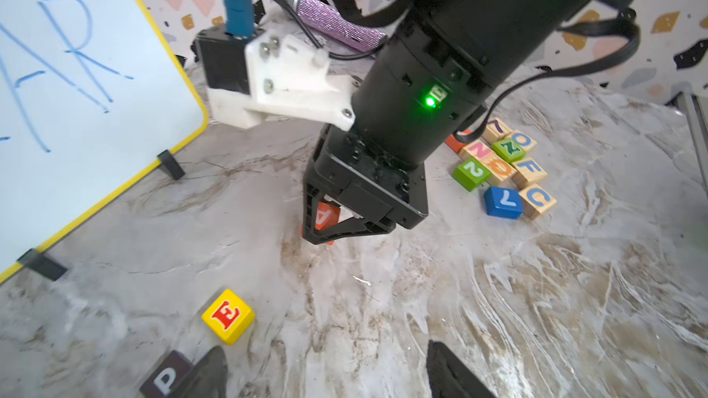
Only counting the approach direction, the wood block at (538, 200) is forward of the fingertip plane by 19.9 cm.
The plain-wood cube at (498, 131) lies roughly 37.0 cm from the fingertips.
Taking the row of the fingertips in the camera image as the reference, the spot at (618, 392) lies below it.
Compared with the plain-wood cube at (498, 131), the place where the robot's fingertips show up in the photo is lower.
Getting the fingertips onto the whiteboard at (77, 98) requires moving 22.6 cm to the left, 6.2 cm up and 19.3 cm forward.
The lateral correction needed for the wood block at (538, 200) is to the right.
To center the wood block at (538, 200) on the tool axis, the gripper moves 22.8 cm to the right and 3.7 cm down.
